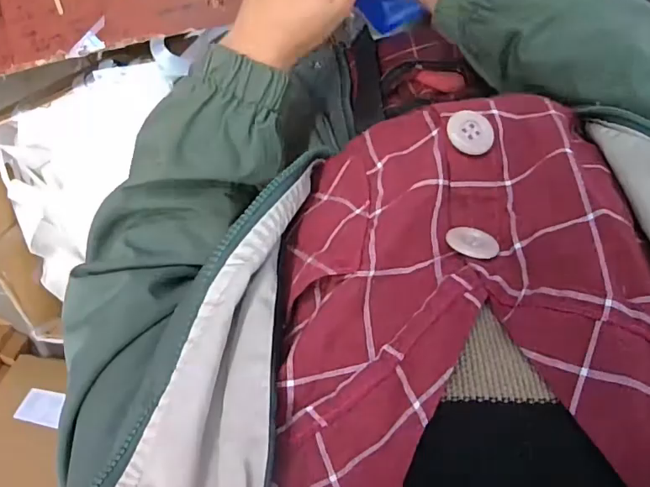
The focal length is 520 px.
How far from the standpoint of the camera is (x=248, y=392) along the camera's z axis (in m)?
0.193

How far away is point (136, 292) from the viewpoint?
0.292 m

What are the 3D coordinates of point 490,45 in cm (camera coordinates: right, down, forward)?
(10.9, -12.3, 30.0)

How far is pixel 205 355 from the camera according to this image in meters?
0.196

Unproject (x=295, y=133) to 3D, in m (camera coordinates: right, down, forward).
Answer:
(-0.023, -0.086, 0.399)

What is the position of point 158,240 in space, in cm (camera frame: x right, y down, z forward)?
(-10.8, -0.1, 32.5)

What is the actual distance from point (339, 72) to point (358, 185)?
8.65 inches

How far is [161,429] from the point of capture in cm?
18.5

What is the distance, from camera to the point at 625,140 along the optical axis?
216mm

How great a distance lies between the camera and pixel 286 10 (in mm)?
284

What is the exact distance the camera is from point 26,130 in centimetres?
79.4

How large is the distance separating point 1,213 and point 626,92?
983mm

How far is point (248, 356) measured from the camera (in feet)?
0.668

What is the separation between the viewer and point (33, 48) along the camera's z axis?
1.578ft
